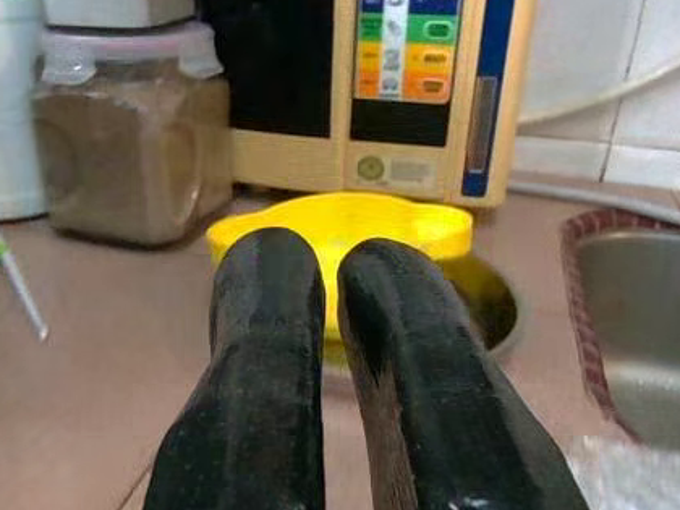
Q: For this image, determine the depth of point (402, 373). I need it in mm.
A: Approx. 70 millimetres.
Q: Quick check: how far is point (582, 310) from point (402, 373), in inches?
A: Approx. 14.5 inches.
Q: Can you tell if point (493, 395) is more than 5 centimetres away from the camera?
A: Yes.
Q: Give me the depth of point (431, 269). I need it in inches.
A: Approx. 3.7 inches.
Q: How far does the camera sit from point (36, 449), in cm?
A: Approx. 27.4 centimetres.
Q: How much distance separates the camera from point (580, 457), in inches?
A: Approx. 9.8 inches.
